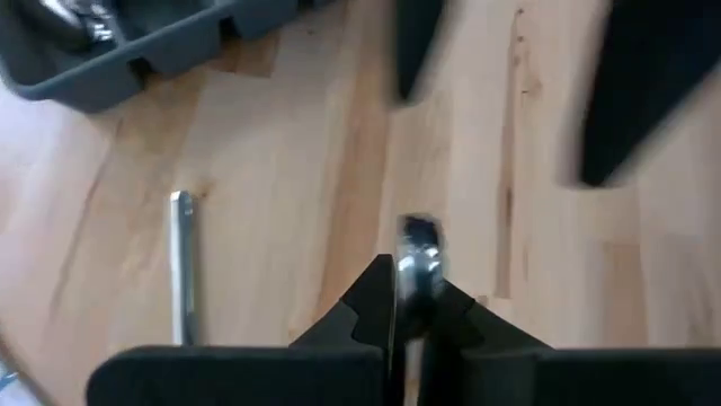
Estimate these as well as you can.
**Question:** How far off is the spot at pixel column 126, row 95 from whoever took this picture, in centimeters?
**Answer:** 23.7 cm

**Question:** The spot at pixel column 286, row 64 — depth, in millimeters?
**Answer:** 260 mm

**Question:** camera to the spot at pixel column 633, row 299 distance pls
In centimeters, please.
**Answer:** 23.3 cm

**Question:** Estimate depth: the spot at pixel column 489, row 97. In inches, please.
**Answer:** 10.5 in

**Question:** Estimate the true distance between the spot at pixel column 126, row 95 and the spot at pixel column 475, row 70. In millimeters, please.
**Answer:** 244 mm

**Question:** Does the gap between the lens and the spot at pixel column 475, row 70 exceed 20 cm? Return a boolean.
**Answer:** True

